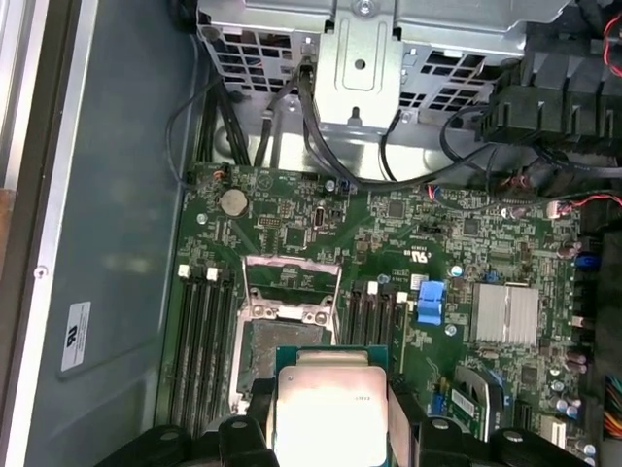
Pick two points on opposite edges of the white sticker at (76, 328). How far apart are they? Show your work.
True span ≈ 3.0 cm
Opposite edges: (71, 368), (80, 303)
Span in pixels = √((80 − 71)² + (368 − 303)²) = 66 px
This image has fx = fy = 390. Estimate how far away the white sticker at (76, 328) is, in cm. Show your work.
Distance from the camera = focal length × true span ÷ span in pixels = 390 × 3.0 ÷ 66 = 17.7 cm
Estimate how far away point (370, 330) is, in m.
0.282
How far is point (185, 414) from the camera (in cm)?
28.0
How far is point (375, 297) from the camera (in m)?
0.280
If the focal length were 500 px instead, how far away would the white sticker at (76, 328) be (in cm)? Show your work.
Distance from the camera = focal length × true span ÷ span in pixels = 500 × 3.0 ÷ 66 = 22.7 cm
